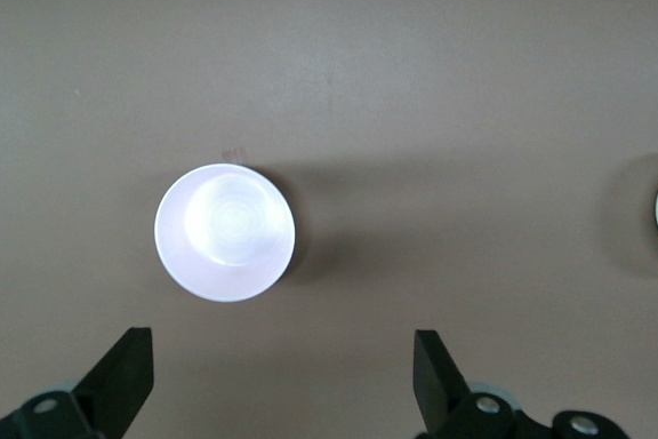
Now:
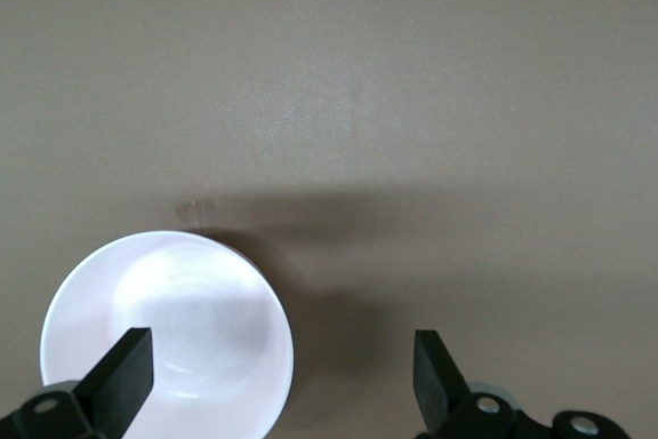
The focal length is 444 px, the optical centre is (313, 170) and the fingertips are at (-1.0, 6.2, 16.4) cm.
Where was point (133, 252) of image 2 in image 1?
[200, 178]
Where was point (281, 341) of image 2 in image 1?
[288, 230]
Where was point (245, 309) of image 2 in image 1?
[266, 215]
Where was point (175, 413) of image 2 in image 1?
[227, 274]
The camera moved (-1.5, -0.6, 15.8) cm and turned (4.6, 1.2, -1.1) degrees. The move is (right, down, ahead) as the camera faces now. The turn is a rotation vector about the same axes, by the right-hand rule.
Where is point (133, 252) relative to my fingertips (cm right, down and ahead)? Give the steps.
In image 1: (200, 178)
Lens distortion: small
With the camera's turn undone = (200, 178) rotated by (-4.6, -1.2, 1.1) degrees = (189, 212)
Parallax in x = 189 - 133 = 56 px
Pixels from centre = 189 - 313 = -124 px
Depth = (focal length * move right - pixels from centre * move ahead) / parallax = (444 * (-1.5) - (-124) * 15.8) / 56 = (-666 - (-1959.2)) / 56 = 1293.2 / 56 = 23.1 cm
Right of the camera = (x - centre x) * depth / focal length = (133 - 313) * 23.1 / 444 = -9.4 cm
Down from the camera = (y - centre y) * depth / focal length = (252 - 170) * 23.1 / 444 = 4.3 cm
Offset = (right, down, depth) - fingertips = (-9.4, 4.3, 23.1) - (-1.0, 6.2, 16.4) = (-8.4, -1.9, 6.7) cm
Is that point where the fingertips would close? no
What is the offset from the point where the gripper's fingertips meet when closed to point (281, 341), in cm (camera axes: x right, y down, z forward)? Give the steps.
In image 1: (288, 230)
Lens distortion: small
With the camera's turn undone = (288, 230) rotated by (-4.6, -1.2, 1.1) degrees = (277, 266)
Parallax in y = 266 - 341 = -75 px
Pixels from centre = 266 - 170 = 96 px
Depth = (focal length * move down - pixels from centre * move ahead) / parallax = (444 * (-0.6) - 96 * 15.8) / (-75) = (-266.4 - 1516.8) / (-75) = -1783.2 / (-75) = 23.8 cm
Right of the camera = (x - centre x) * depth / focal length = (281 - 313) * 23.8 / 444 = -1.7 cm
Down from the camera = (y - centre y) * depth / focal length = (341 - 170) * 23.8 / 444 = 9.2 cm
Offset = (right, down, depth) - fingertips = (-1.7, 9.2, 23.8) - (-1.0, 6.2, 16.4) = (-0.7, 3.0, 7.4) cm
Is that point where the fingertips would close? no
